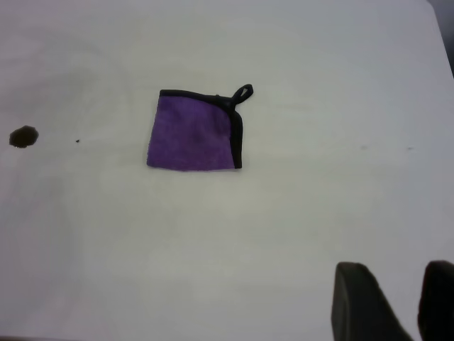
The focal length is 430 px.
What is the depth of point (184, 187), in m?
0.527
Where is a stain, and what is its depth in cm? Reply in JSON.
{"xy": [24, 136], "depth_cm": 56.1}
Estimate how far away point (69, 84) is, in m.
0.608
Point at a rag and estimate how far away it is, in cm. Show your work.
Position in the image: (194, 131)
Edge pixels: (152, 127), (242, 127)
Size in the image = 242 - 152 = 90 px
Actual size ≈ 11.7 cm
Distance = focal length · actual size / size in the image = 430 · 11.7 / 90 = 55.9 cm
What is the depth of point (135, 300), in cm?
45.6
